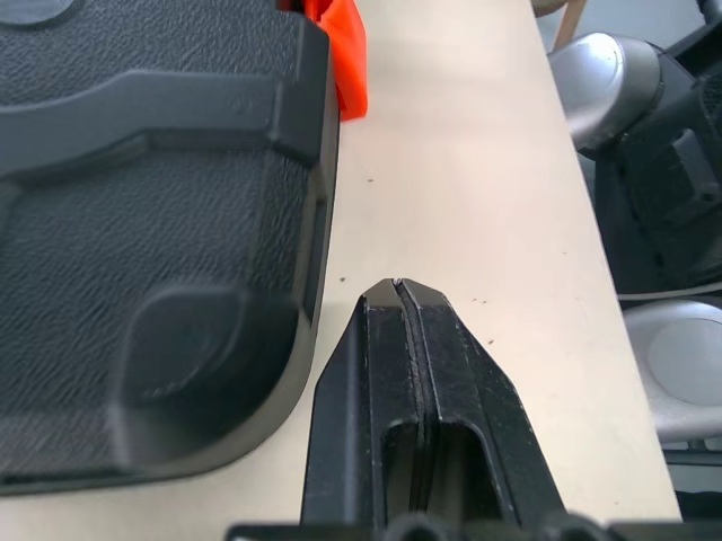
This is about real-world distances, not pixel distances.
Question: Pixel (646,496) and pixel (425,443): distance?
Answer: Around 11.6 centimeters.

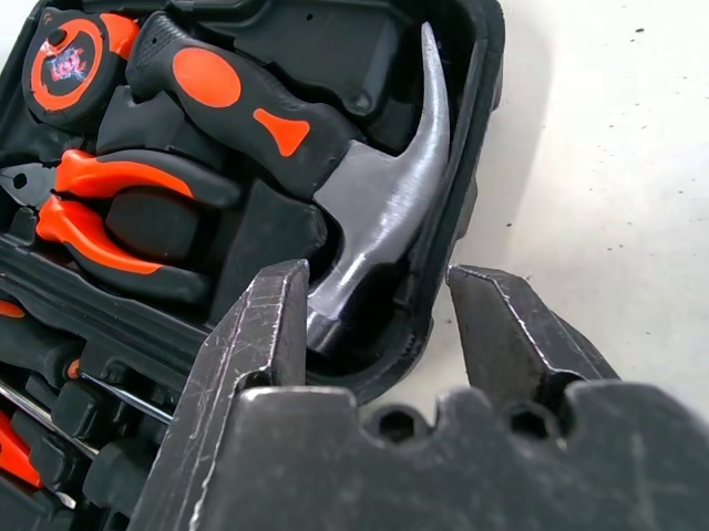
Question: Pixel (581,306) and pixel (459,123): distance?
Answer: Around 6.1 centimeters.

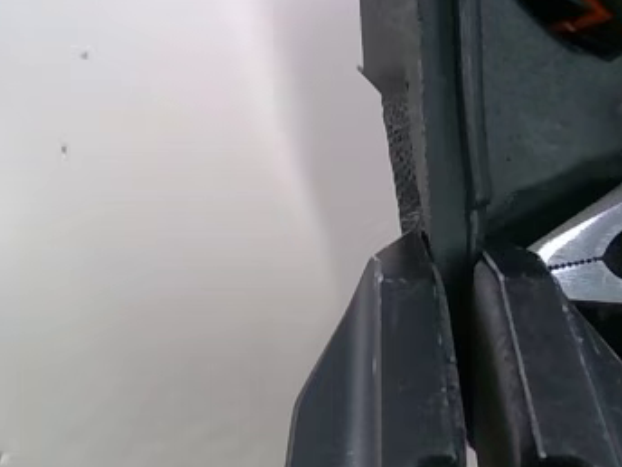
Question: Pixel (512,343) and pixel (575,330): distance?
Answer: Around 0.7 centimeters.

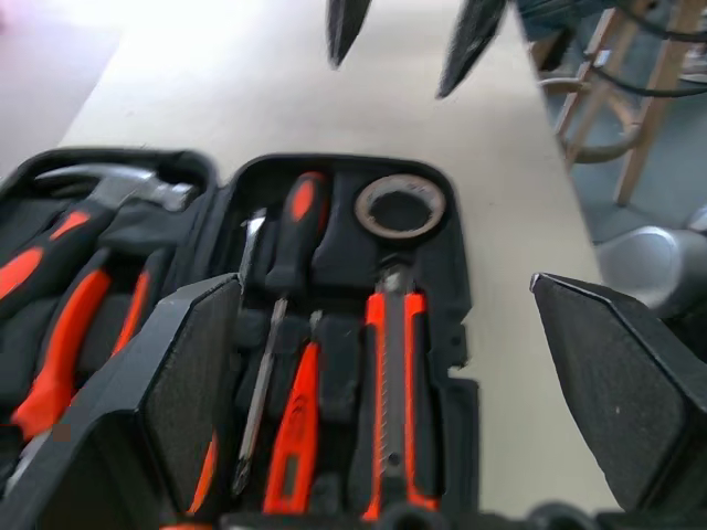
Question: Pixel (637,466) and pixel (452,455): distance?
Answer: Around 12.9 centimeters.

